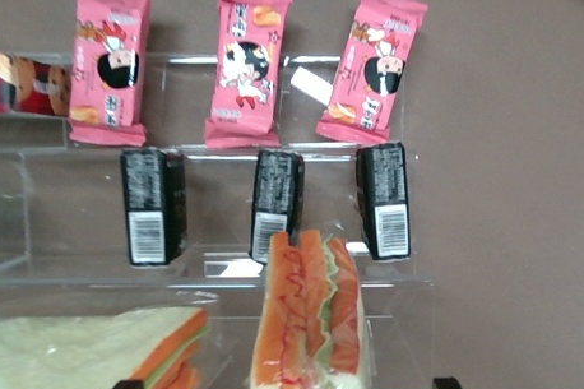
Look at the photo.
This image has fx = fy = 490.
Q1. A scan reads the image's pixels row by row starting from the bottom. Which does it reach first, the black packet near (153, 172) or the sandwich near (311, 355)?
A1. the sandwich

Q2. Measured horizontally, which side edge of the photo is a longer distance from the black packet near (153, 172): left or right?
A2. right

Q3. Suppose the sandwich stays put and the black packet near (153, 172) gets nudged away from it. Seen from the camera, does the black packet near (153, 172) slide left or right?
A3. left

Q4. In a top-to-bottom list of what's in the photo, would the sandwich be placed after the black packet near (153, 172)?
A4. yes

